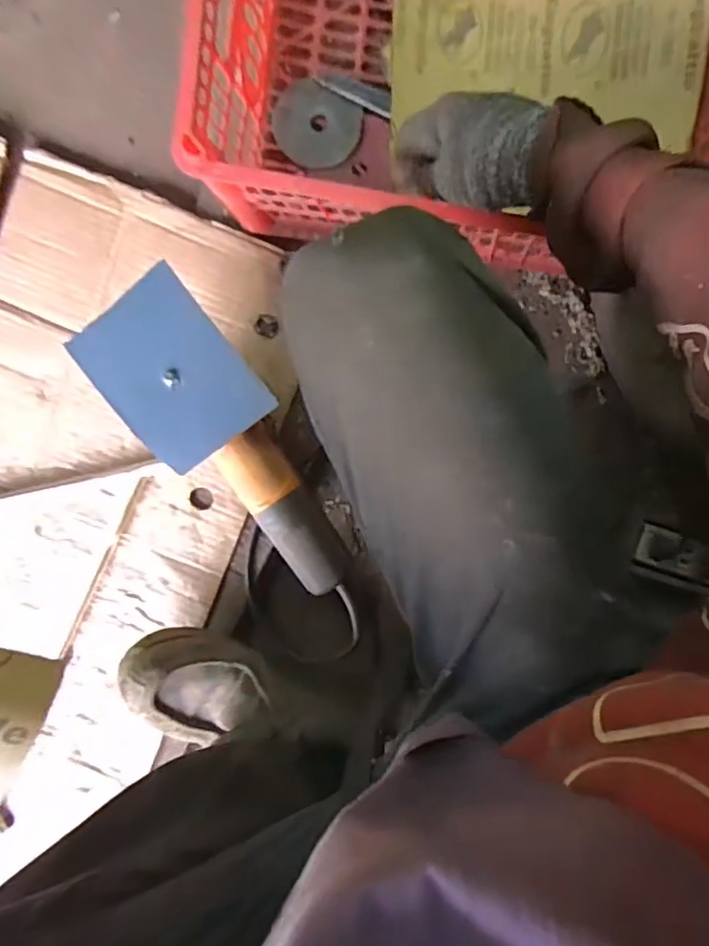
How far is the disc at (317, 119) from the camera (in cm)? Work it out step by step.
Edges: (275, 102), (355, 152)
Actual size ≈ 9.0 cm
Size in the image = √((355 - 275)² + (152 - 102)²) = 94 px
Focal length ≈ 570 px
Distance = focal length · actual size / size in the image = 570 · 9.0 / 94 = 54.6 cm
